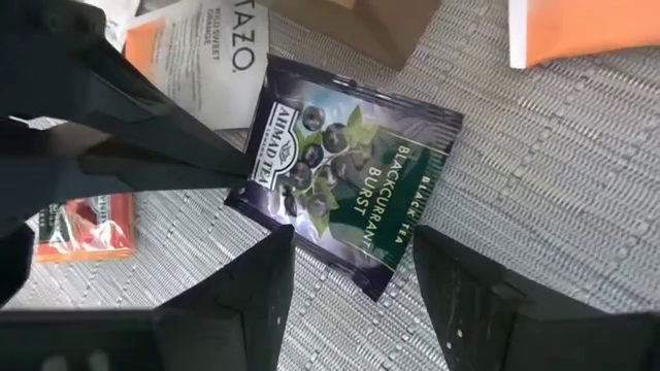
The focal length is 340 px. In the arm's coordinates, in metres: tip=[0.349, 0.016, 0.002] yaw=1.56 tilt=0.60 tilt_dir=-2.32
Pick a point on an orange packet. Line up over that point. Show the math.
Orange packet: pixel (560, 29)
Where the gripper would land: (366, 241)
Offset right in the image ≈ 0.056 m
Offset up in the image ≈ 0.062 m
Image right, in the arm's axes = (cos(yaw), sin(yaw)) = (cos(1.56), sin(1.56)) = (0.011, 1.000)
Image up, in the arm's axes = (-sin(yaw), cos(yaw)) = (-1.000, 0.011)
Move = offset right × image right + offset up × image up = 0.056 × (0.011, 1.000) + 0.062 × (-1.000, 0.011) = (-0.061, 0.057) m
Goal = tip + move = (0.349, 0.016) + (-0.061, 0.057) = (0.288, 0.073) m
Distance to move = √((-0.061)² + 0.057²) = 0.083 m
Lined up before moving (within 0.02 m)? 0.083 ≥ 0.02, so no
